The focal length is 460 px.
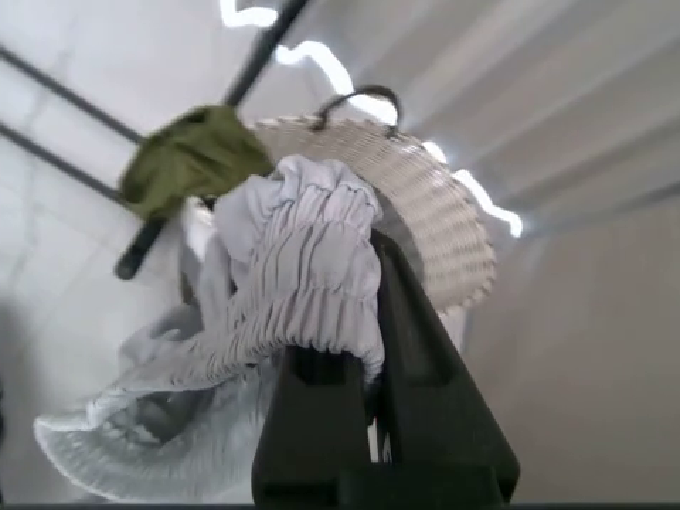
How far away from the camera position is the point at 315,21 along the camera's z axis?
1.225 metres

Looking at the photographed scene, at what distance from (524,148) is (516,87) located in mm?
200

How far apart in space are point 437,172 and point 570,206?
0.867 meters

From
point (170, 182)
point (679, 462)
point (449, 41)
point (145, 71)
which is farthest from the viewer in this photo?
point (449, 41)

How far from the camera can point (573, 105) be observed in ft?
3.943

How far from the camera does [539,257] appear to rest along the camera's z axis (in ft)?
4.369

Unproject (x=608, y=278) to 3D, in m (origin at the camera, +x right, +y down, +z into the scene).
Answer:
(0.651, 0.057, 1.144)

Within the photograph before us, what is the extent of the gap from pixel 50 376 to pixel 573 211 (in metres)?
1.466

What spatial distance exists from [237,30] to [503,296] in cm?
105.7

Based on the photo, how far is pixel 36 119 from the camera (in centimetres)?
88.2

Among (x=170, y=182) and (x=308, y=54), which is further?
(x=308, y=54)

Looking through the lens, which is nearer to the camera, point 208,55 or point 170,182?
point 170,182

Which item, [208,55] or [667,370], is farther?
[208,55]

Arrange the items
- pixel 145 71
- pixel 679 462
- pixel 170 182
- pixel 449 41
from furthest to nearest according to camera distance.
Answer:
1. pixel 449 41
2. pixel 145 71
3. pixel 679 462
4. pixel 170 182

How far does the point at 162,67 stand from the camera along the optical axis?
1.077 meters

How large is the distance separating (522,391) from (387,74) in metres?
0.928

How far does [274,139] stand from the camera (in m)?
0.657

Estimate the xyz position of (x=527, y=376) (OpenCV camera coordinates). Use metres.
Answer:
(0.461, 0.299, 1.151)

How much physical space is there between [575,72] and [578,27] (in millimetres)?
111

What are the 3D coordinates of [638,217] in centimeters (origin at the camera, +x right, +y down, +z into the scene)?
(74.1, -9.4, 117.3)

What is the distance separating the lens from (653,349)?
982mm

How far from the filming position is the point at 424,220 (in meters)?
0.878

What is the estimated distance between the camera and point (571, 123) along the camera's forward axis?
1246 millimetres
